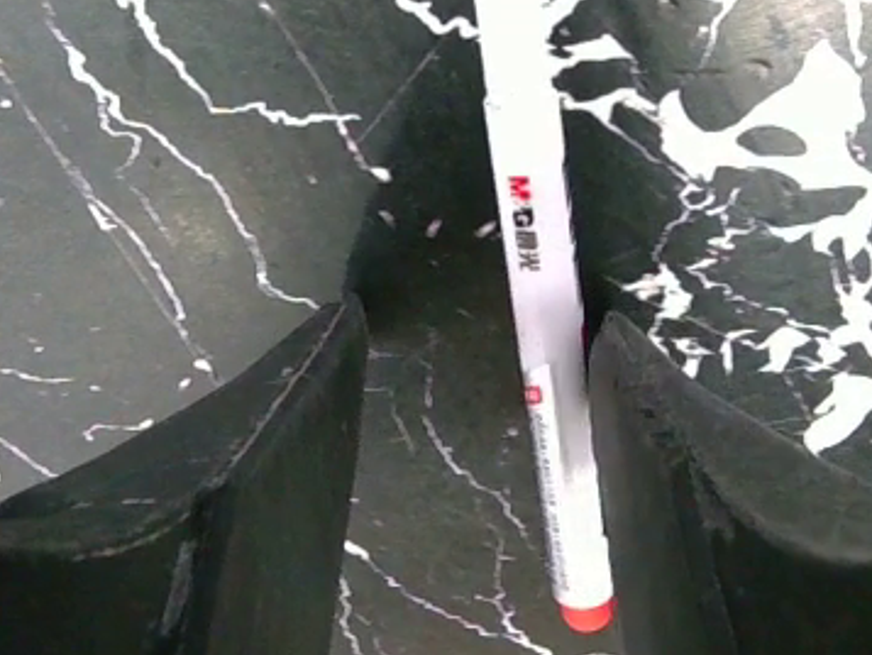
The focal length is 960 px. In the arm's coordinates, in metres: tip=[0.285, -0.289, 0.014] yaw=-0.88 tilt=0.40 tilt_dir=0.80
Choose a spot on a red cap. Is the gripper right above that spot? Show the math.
Red cap: pixel (584, 622)
Where the gripper would land: (472, 317)
Gap right in the image ≈ 0.020 m
Gap up in the image ≈ -0.061 m
Image right, in the arm's axes = (cos(yaw), sin(yaw)) = (cos(-0.88), sin(-0.88)) = (0.637, -0.771)
Image up, in the arm's axes = (-sin(yaw), cos(yaw)) = (0.771, 0.637)
Move = gap right · image right + gap up · image up = 0.020 · (0.637, -0.771) + (-0.061) · (0.771, 0.637) = (-0.034, -0.054) m
Goal = tip + move = (0.285, -0.289) + (-0.034, -0.054) = (0.251, -0.343) m
Length of the move = √((-0.034)² + (-0.054)²) = 0.064 m
Lined up (within 0.02 m)? 0.064 ≥ 0.02, so no
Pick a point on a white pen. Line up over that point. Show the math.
White pen: pixel (526, 128)
Where the gripper would land: (472, 317)
Gap right in the image ≈ 0.007 m
Gap up in the image ≈ 0.035 m
Image right, in the arm's axes = (cos(yaw), sin(yaw)) = (cos(-0.88), sin(-0.88)) = (0.637, -0.771)
Image up, in the arm's axes = (-sin(yaw), cos(yaw)) = (0.771, 0.637)
Move = gap right · image right + gap up · image up = 0.007 · (0.637, -0.771) + 0.035 · (0.771, 0.637) = (0.031, 0.017) m
Goal = tip + move = (0.285, -0.289) + (0.031, 0.017) = (0.316, -0.272) m
Length of the move = √(0.031² + 0.017²) = 0.035 m
Lined up before the move (within 0.02 m)? 0.035 ≥ 0.02, so no
